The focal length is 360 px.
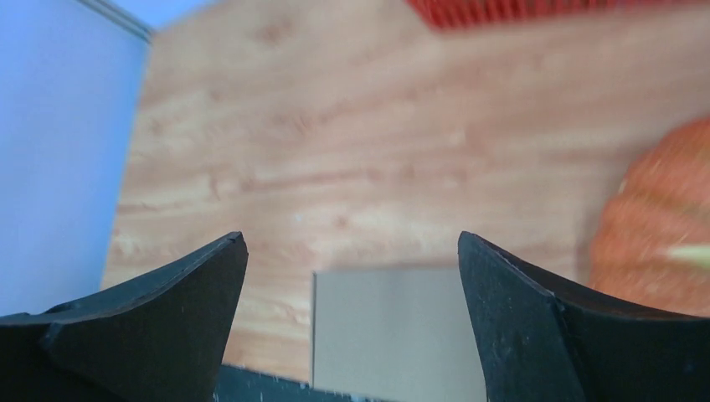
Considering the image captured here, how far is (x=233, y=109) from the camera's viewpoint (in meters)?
0.647

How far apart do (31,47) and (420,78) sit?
31.55 inches

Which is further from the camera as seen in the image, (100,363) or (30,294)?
(30,294)

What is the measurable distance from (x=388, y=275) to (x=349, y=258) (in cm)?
5.8

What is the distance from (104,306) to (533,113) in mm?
407

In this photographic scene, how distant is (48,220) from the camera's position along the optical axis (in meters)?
0.726

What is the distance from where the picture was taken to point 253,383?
48.7cm

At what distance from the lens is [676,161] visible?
0.218 m

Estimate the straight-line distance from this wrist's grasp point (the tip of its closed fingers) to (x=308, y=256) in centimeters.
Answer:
35.0

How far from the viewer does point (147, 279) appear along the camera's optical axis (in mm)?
95

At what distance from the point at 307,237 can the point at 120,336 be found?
1.403ft

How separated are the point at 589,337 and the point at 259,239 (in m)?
0.514

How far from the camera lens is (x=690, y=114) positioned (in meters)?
0.312

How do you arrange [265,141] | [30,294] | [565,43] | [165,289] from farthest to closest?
[30,294], [265,141], [565,43], [165,289]

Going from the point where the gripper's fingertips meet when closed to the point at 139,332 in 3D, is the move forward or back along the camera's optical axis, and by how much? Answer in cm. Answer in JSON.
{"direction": "back", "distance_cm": 7.2}

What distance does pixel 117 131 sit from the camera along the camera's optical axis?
2.790 feet

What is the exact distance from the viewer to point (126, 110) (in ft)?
2.852

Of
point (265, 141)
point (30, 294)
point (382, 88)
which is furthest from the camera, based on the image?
point (30, 294)

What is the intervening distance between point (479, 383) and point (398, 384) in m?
0.087

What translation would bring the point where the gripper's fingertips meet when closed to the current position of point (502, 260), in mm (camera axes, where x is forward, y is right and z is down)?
(-43, 51, 0)

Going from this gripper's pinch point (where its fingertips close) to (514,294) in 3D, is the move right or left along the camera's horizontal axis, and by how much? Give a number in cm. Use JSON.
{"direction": "right", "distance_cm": 5.0}

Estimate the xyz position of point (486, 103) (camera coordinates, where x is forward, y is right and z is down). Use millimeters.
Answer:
(409, 154, -109)

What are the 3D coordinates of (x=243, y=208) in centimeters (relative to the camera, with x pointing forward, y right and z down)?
(57.7, -17.4, 1.5)

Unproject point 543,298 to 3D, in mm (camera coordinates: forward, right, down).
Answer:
(81, 44, 23)

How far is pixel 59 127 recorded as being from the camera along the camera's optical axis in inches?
29.64

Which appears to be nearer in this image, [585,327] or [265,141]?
[585,327]

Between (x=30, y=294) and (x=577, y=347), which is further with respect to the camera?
(x=30, y=294)
